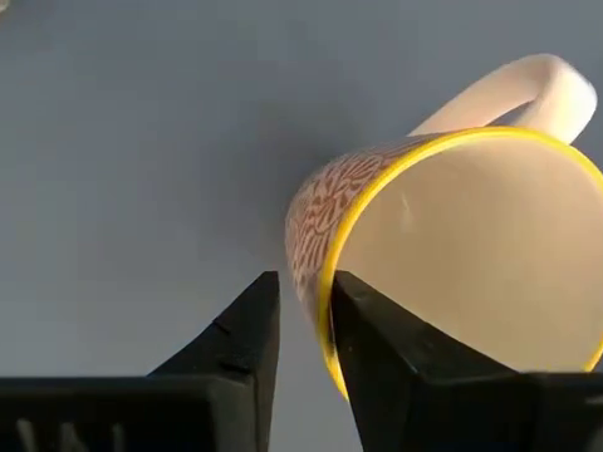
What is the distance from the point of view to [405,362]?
6.3 cm

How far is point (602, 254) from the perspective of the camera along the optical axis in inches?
4.72

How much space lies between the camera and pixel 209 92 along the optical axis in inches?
7.79

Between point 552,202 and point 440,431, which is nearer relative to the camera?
point 440,431

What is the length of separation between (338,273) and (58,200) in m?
0.154

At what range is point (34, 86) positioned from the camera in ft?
0.591

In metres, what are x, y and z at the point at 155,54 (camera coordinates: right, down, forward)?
(-0.070, -0.082, 0.190)

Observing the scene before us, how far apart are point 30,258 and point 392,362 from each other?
19.0cm

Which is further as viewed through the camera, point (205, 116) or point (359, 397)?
point (205, 116)

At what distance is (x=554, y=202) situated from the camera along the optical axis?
0.129 meters

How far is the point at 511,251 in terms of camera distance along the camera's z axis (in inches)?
5.80

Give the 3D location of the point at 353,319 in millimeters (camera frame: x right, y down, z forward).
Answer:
(11, 20, 86)

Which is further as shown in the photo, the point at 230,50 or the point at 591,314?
the point at 230,50

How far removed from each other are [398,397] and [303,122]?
166mm

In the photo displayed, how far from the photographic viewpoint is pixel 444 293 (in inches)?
6.41

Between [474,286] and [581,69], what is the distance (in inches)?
6.74

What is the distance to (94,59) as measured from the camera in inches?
7.26

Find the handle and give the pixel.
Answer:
(516, 87)
